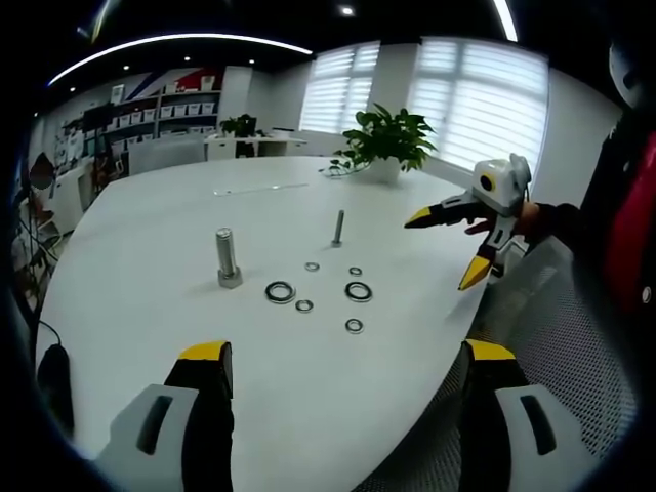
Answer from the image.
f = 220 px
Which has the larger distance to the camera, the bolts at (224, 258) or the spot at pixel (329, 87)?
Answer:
spot at pixel (329, 87)
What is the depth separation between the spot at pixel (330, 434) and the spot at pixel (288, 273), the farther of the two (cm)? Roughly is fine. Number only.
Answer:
16
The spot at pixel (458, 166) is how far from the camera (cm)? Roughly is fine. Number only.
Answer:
190
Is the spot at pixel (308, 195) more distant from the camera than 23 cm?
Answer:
yes
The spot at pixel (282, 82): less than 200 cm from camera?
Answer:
no
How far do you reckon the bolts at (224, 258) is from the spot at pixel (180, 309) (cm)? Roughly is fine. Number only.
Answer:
8
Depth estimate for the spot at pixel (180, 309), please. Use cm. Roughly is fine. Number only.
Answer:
18
